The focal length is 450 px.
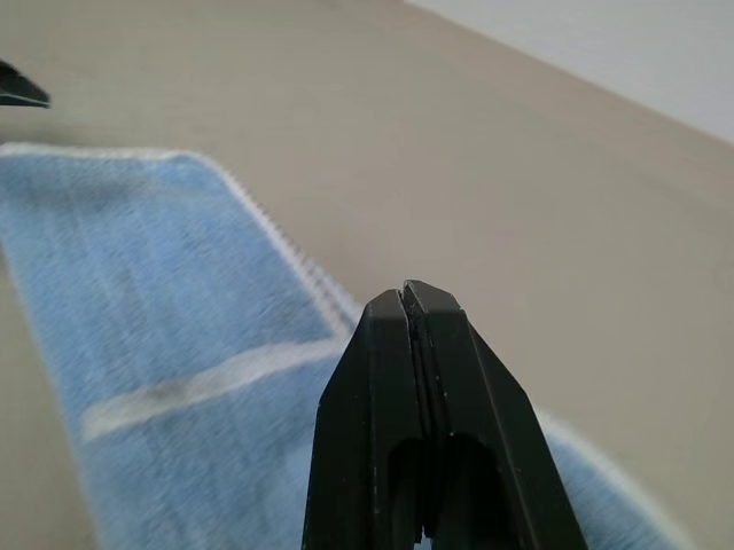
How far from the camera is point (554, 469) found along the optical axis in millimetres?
58

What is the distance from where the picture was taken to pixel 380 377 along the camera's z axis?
0.065 metres

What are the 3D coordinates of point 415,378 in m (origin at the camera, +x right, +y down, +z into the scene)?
(0.008, 0.015, 0.066)

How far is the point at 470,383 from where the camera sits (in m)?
0.064

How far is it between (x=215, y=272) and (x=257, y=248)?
26mm

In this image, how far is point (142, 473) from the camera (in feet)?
0.448

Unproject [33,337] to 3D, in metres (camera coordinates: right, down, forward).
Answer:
(-0.133, 0.025, 0.181)

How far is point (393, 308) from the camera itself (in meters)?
0.080

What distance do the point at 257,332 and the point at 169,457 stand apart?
6.0 centimetres

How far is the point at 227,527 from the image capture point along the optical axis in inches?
4.89

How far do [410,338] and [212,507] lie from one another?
0.307ft

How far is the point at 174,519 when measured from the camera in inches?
4.98

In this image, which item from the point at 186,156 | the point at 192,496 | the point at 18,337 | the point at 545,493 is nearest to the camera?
the point at 545,493

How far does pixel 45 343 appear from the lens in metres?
0.175

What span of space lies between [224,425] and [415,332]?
95 millimetres

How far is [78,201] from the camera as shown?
8.88 inches

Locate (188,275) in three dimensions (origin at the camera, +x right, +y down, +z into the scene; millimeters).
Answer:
(-79, 0, 205)

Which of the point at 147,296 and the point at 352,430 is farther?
the point at 147,296

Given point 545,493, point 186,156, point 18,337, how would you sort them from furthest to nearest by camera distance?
point 186,156 > point 18,337 > point 545,493

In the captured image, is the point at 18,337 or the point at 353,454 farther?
the point at 18,337

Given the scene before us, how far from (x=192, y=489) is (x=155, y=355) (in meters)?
0.060

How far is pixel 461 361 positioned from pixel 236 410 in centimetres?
10.4
